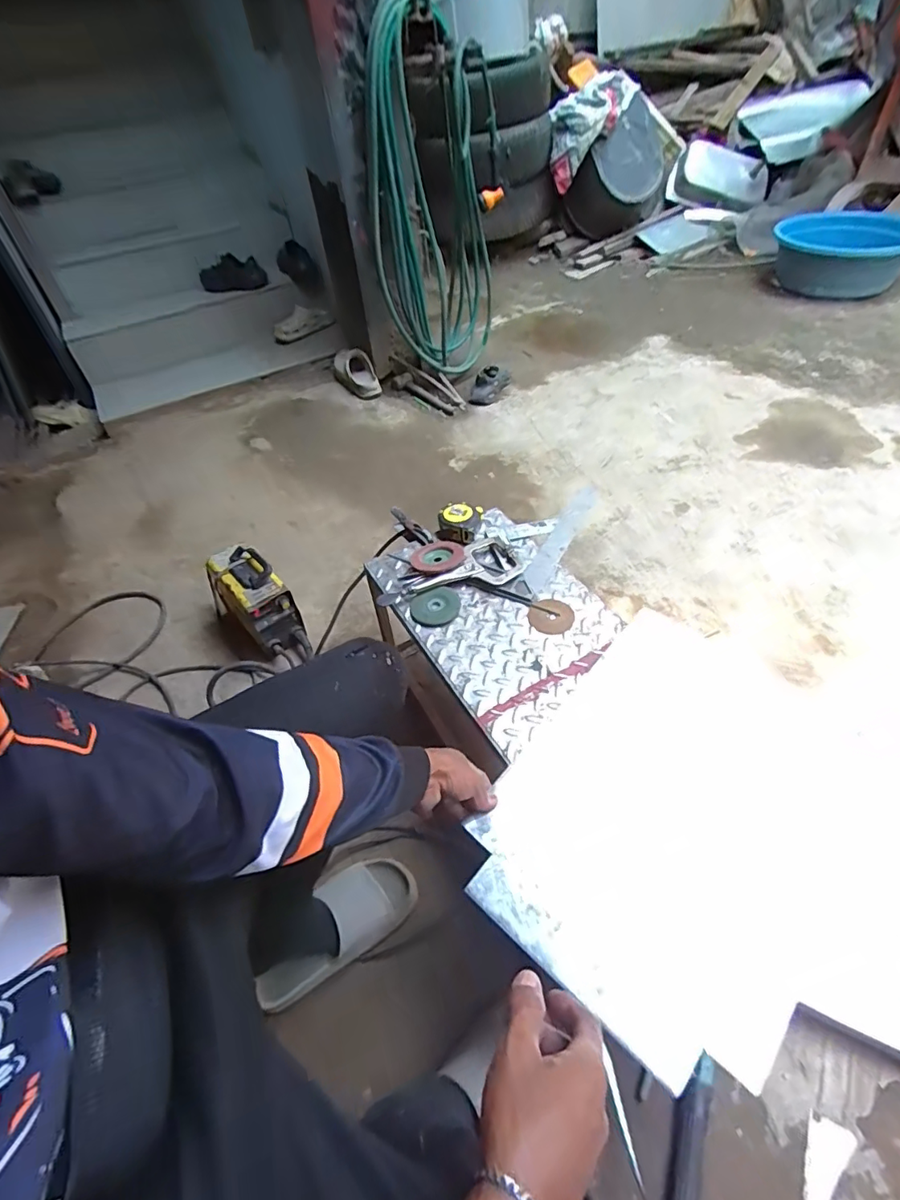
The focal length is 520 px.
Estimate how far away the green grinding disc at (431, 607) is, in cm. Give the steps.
Edges: (409, 607), (460, 607)
Actual size ≈ 8.7 cm
Apparent size = 460 − 409 = 51 px
Distance from the camera = focal length × actual size / apparent size = 520 × 8.7 / 51 = 88.7 cm
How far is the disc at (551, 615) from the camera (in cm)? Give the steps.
Edges: (527, 617), (574, 617)
Actual size ≈ 7.8 cm
Apparent size = 574 − 527 = 47 px
Distance from the camera = focal length × actual size / apparent size = 520 × 7.8 / 47 = 86.3 cm
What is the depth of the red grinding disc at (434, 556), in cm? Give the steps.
Edges: (410, 565), (464, 549)
Actual size ≈ 10.2 cm
Apparent size = √((464 − 410)² + (565 − 549)²) = 56 px
Distance from the camera = focal length × actual size / apparent size = 520 × 10.2 / 56 = 94.7 cm
